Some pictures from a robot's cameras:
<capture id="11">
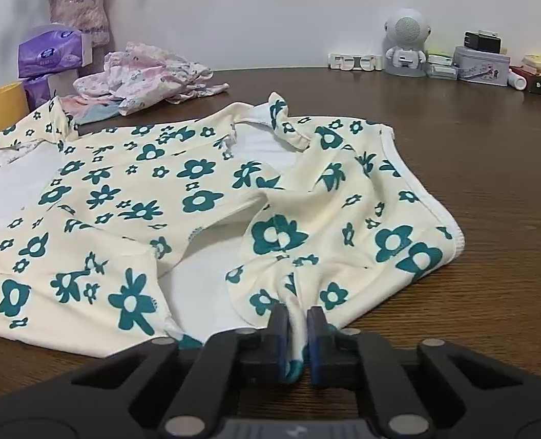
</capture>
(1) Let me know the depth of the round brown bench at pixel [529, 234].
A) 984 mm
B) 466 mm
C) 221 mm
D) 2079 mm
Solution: C
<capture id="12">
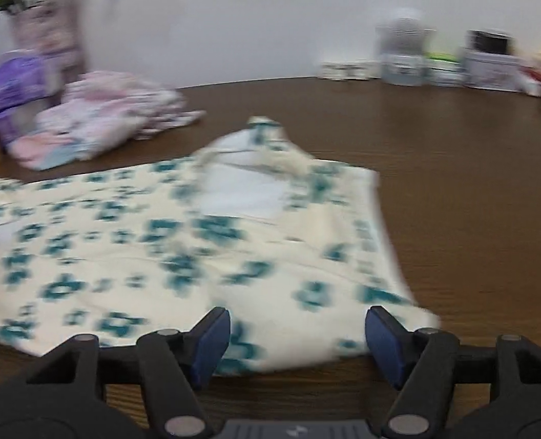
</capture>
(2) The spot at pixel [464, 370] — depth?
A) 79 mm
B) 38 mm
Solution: A
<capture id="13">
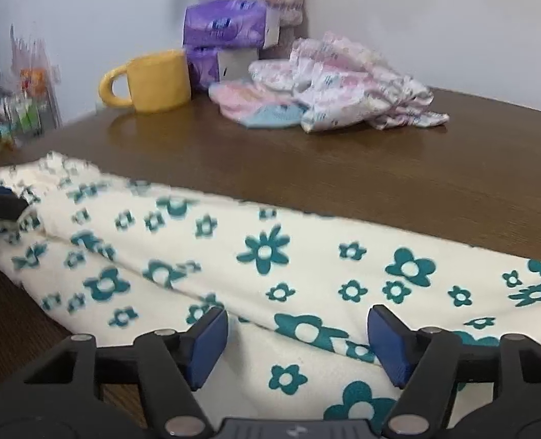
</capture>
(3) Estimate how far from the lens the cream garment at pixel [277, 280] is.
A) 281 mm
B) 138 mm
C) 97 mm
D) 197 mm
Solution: D
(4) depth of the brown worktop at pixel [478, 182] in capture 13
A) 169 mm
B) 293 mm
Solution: B
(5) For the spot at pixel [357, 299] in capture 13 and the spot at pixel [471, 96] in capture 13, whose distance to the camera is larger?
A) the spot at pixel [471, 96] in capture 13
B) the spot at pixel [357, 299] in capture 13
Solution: A
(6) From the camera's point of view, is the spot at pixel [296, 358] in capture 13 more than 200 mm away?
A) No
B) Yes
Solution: A
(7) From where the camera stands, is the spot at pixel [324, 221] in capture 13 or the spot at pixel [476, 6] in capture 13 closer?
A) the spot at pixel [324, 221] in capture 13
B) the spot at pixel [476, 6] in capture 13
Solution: A
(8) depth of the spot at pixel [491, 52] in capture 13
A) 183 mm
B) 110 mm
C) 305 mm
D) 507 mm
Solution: D
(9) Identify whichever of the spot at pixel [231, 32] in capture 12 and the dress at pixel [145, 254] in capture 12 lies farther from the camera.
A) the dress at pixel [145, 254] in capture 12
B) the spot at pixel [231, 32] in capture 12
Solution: B
